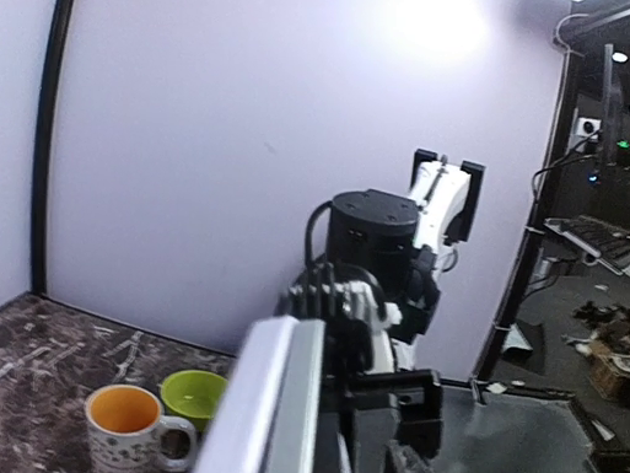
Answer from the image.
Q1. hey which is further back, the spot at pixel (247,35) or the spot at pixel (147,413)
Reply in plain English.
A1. That's the spot at pixel (247,35).

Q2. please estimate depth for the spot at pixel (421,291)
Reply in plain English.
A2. 12.8 in, roughly.

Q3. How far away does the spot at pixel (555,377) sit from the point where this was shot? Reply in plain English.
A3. 99.9 in.

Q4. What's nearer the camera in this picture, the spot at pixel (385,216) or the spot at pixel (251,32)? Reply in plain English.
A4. The spot at pixel (385,216), by the look of it.

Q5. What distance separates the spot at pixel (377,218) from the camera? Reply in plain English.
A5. 9.9 in from the camera.

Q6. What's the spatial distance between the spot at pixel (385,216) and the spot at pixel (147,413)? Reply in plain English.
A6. Straight line: 14.6 in.

